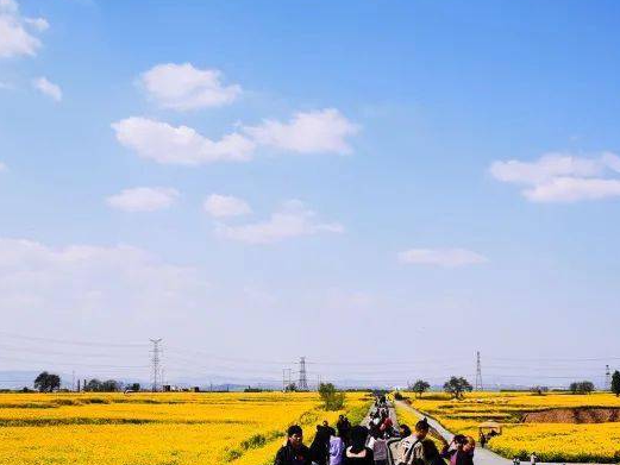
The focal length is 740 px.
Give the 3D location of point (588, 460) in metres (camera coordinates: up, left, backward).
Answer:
(-10.33, -12.53, -31.88)

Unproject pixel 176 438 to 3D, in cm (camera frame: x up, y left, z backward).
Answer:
(-1061, 672, -3748)

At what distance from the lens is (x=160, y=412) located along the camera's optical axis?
5626cm

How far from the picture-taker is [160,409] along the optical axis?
58.7 meters

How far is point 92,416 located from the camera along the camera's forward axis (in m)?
49.1

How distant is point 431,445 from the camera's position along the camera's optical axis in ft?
38.5

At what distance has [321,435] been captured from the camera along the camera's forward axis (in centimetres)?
1458

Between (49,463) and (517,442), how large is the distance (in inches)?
903

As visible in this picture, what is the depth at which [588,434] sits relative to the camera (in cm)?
4017

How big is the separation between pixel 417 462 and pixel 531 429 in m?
35.8

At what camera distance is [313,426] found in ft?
133

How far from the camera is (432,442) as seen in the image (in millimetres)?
11975

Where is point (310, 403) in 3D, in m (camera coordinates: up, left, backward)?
(-18.44, -0.12, -77.58)

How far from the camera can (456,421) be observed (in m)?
56.0

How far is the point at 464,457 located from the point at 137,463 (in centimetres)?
1924
